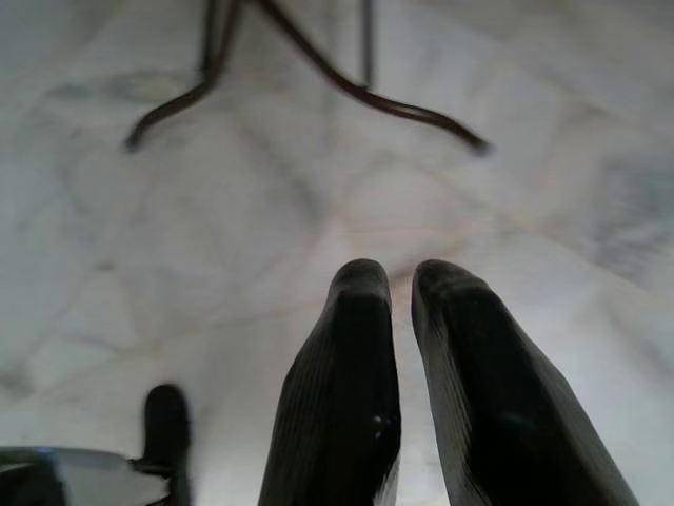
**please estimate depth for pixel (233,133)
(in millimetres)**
about 819 mm

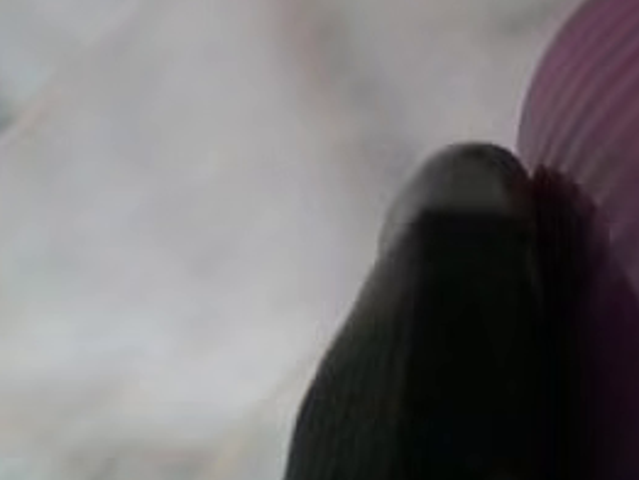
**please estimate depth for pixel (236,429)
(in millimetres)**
about 797 mm

